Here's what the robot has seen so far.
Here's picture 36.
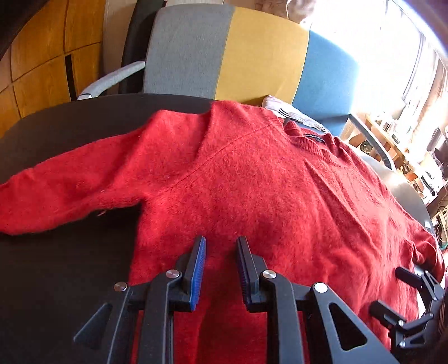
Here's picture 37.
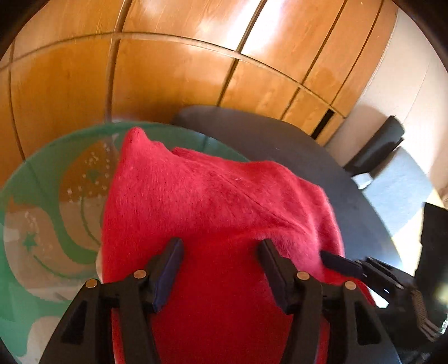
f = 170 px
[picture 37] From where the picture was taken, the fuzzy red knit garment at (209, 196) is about 144 mm away.
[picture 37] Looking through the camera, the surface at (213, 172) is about 162 mm away.
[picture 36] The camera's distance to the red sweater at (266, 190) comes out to 152 mm.
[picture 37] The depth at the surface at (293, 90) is 636 mm.
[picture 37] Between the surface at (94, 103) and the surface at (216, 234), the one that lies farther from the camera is the surface at (94, 103).
